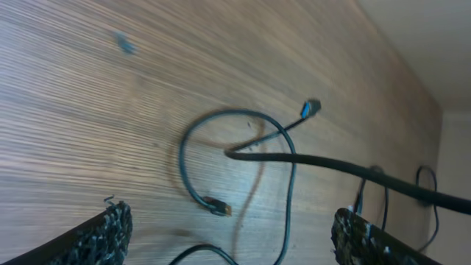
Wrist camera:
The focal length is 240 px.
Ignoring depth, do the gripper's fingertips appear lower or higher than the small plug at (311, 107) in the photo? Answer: lower
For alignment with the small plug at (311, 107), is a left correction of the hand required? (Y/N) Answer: N
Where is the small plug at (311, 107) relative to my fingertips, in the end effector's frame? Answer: 116 mm to the right; 53 mm down; 276 mm forward
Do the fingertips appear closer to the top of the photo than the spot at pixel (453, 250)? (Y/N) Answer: Y
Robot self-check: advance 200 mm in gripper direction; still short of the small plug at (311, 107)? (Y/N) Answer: Y
